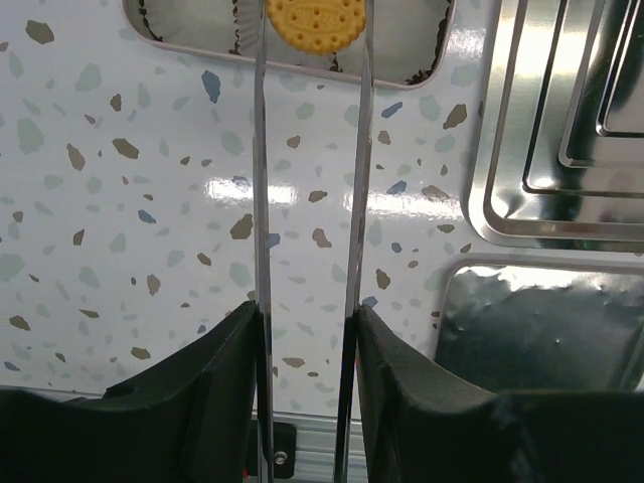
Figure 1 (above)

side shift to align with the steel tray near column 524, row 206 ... Right 16.1 cm
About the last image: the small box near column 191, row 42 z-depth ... 25.4 cm
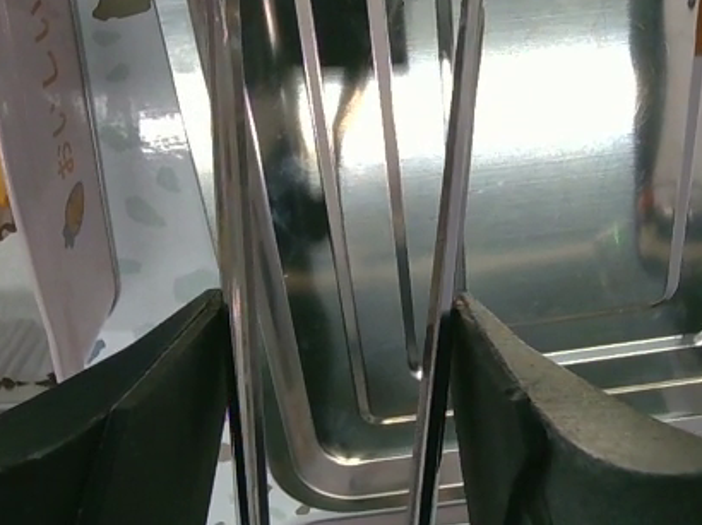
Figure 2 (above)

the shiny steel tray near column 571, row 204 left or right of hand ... Right
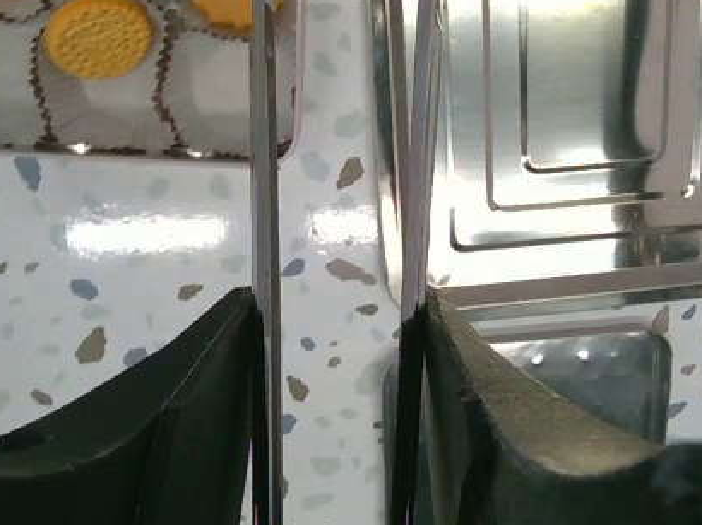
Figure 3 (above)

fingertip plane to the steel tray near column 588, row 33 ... 23.6 cm
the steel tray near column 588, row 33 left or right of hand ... Right
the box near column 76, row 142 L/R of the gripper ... Left
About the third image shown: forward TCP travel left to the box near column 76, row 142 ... 16.2 cm
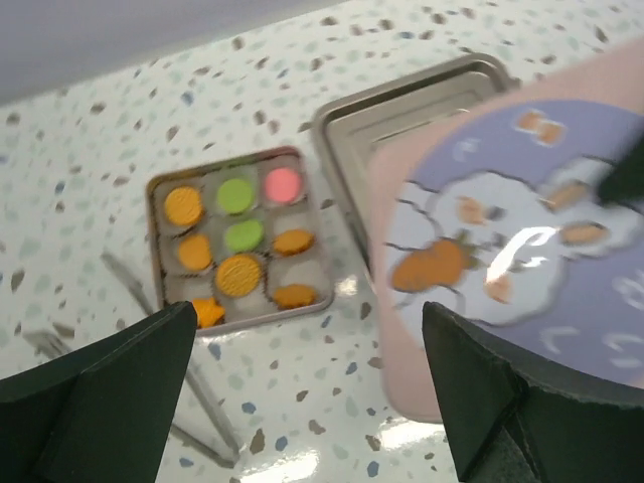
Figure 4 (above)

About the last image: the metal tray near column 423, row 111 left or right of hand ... Right
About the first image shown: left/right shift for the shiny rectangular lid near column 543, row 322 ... Right 19.7 cm
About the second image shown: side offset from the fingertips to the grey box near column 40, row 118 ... Left 8.3 cm
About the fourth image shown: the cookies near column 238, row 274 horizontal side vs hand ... Left
